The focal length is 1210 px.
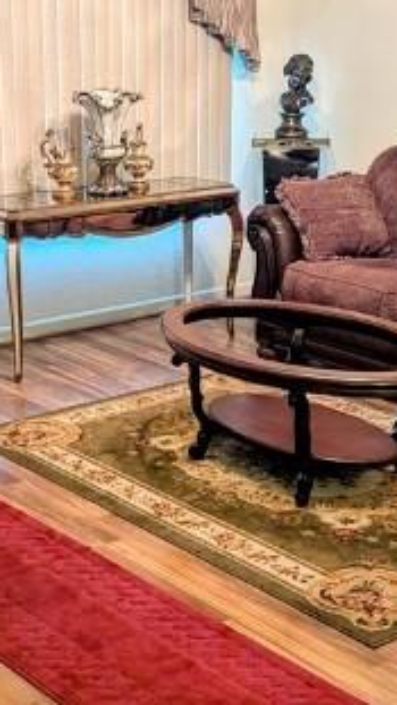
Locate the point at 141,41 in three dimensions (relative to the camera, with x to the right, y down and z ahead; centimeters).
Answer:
(-29, -157, 604)

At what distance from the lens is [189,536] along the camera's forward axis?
3.73 m

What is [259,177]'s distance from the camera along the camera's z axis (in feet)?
22.2

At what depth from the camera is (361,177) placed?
19.0 ft

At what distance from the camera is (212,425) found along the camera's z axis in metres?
4.26

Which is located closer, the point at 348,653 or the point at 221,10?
the point at 348,653

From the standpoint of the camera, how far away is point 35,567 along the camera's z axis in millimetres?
3536

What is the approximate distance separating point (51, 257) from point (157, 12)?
1.36 metres

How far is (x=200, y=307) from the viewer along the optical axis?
4.52 meters

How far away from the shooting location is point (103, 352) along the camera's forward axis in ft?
18.9

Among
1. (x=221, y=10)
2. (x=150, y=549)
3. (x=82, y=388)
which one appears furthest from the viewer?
(x=221, y=10)

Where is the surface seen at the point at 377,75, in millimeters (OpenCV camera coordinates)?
(927, -1437, 6271)

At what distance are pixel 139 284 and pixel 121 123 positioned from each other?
0.91m

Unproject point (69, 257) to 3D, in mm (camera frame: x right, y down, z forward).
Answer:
(-651, -480, 6056)

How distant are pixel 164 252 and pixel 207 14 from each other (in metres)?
1.26

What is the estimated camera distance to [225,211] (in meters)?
6.03

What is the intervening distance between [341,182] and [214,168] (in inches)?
41.6

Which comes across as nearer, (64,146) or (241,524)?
(241,524)

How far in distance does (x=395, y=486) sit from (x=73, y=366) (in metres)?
1.93

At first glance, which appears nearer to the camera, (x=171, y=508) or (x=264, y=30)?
(x=171, y=508)

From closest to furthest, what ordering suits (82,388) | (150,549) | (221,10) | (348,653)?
(348,653)
(150,549)
(82,388)
(221,10)

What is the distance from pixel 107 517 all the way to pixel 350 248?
2.14 m

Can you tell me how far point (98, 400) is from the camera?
16.5 feet
